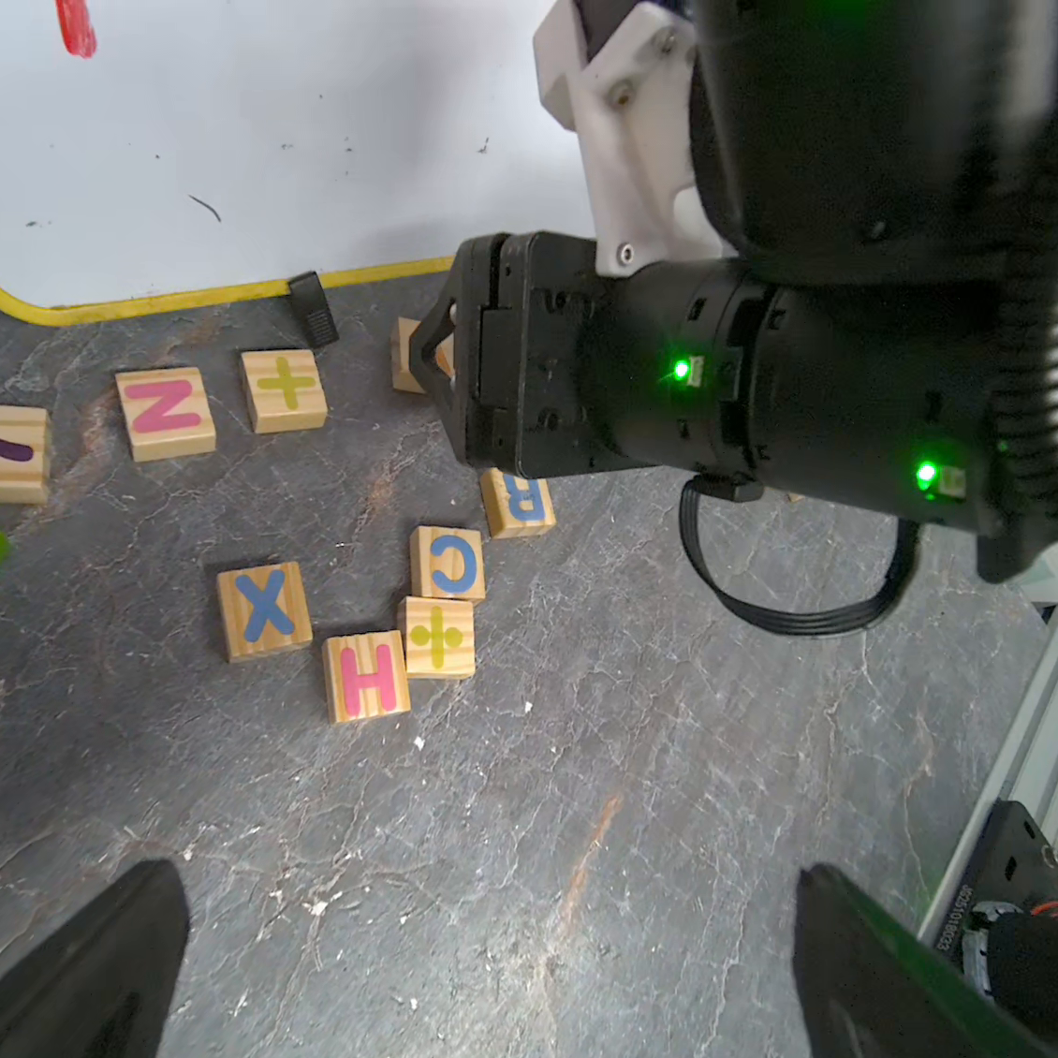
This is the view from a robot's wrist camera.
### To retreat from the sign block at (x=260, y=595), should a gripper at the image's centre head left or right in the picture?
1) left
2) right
2) right

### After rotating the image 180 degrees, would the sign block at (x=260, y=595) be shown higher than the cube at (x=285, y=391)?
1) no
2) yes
2) yes

